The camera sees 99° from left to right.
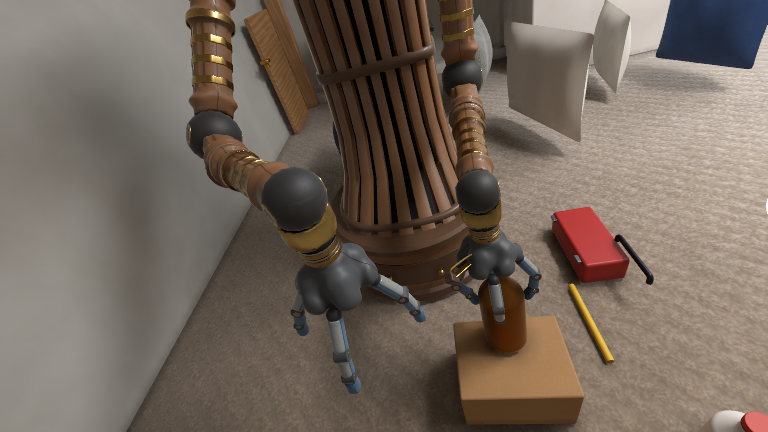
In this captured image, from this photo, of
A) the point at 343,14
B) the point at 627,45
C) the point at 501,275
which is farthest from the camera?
the point at 627,45

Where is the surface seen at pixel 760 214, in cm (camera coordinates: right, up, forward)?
(125.1, 0.5, 109.2)

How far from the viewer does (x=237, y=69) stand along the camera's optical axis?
83.55 inches

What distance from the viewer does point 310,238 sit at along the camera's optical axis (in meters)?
0.433

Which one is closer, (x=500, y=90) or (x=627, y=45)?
(x=627, y=45)

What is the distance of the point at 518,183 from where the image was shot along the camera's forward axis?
5.000ft

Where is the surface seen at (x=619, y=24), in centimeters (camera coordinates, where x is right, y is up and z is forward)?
(117.2, 95.3, 163.5)

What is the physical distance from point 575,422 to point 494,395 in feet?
0.757

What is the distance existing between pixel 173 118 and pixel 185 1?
0.729m

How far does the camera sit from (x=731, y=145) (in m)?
1.367

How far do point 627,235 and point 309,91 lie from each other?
2720 mm

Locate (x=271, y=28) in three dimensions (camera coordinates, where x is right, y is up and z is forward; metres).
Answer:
(-0.863, 1.439, 2.521)

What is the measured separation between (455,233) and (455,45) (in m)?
0.509

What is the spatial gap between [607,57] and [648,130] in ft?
1.545

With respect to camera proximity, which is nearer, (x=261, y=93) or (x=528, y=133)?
(x=528, y=133)

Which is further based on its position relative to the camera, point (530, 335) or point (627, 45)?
point (627, 45)

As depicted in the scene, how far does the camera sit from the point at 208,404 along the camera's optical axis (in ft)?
3.503

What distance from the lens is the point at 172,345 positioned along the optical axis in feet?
4.239

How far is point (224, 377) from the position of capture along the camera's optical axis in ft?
3.705

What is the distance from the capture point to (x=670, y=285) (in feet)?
3.237

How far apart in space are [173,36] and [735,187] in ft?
8.104

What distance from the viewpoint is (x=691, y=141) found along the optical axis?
1.447m

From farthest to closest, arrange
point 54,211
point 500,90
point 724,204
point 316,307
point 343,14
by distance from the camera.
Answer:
point 500,90
point 724,204
point 54,211
point 343,14
point 316,307
